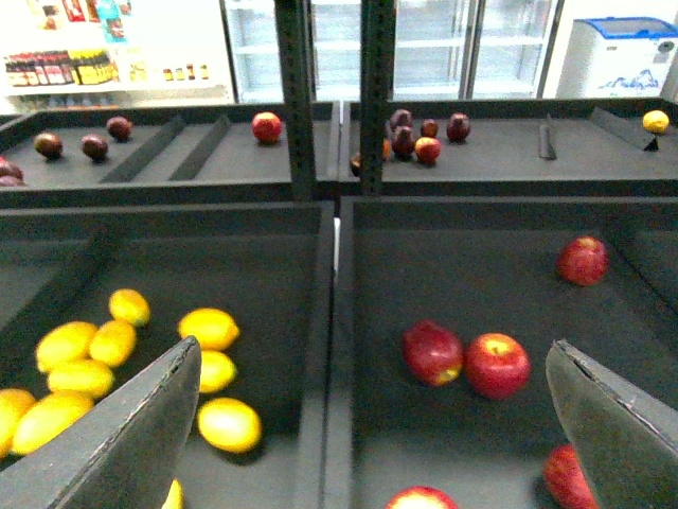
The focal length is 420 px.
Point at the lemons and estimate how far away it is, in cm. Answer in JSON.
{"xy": [209, 328], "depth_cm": 61.6}
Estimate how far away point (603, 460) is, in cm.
8.2
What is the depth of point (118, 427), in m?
0.07
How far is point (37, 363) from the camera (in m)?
0.65
